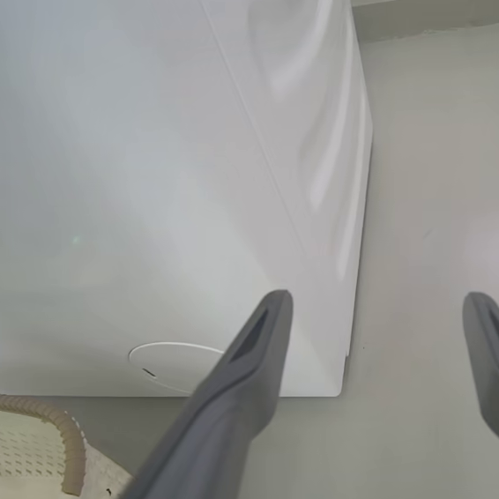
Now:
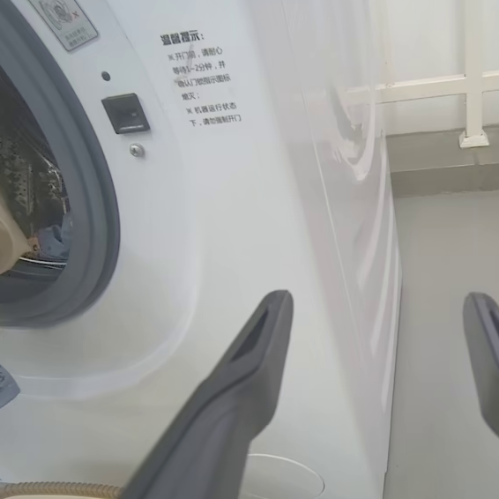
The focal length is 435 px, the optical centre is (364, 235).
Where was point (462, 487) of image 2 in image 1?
[441, 368]
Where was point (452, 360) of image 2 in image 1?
[432, 223]
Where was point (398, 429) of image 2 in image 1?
[364, 306]
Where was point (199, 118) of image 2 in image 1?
out of view
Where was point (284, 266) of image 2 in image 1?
[47, 17]
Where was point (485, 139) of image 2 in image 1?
out of view
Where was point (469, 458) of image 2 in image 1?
[450, 334]
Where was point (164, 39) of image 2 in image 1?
out of view
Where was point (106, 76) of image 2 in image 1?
out of view
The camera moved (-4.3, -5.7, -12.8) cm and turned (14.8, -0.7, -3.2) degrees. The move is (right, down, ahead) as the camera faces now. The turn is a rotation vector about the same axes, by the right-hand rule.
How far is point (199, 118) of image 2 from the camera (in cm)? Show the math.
Same point in image 1: out of view, so can't triangulate
Depth by eye: about 22.4 cm
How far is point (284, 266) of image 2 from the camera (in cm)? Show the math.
Same point in image 1: (47, 17)
Lens distortion: too large to triangulate
Depth by eye: about 27.3 cm
